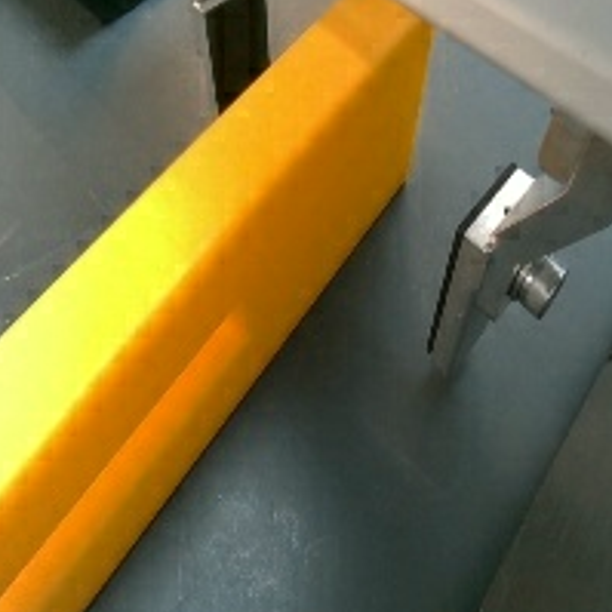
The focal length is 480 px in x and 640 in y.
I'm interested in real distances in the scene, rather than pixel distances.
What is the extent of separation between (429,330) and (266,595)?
0.236ft

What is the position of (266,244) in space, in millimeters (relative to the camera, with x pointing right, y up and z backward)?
(-9, 10, -107)

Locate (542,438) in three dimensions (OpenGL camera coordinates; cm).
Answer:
(6.5, -2.7, -13.0)

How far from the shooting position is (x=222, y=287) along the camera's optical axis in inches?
3.97

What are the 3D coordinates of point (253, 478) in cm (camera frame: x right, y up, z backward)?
(-1.4, -3.4, -12.8)

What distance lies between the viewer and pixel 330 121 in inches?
4.22

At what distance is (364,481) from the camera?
12.7 centimetres

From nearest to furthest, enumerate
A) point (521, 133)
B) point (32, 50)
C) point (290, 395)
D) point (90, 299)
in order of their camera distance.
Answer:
point (90, 299)
point (290, 395)
point (521, 133)
point (32, 50)

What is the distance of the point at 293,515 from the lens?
124 mm

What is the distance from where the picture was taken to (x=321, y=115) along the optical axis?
4.16 inches

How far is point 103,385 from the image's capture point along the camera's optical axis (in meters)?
0.084

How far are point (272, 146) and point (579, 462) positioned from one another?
0.091 metres

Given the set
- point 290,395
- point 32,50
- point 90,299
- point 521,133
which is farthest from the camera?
point 32,50

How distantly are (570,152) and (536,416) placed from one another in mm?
63

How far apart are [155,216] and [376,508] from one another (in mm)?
77

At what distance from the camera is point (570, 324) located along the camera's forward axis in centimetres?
14.3

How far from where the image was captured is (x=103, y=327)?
86 millimetres

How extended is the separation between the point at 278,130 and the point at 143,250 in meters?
0.034

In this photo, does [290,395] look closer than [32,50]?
Yes

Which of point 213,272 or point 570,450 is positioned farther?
point 570,450

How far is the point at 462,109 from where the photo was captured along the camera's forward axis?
0.180m

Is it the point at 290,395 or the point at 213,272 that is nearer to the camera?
the point at 213,272

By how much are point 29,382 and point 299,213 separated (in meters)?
0.062
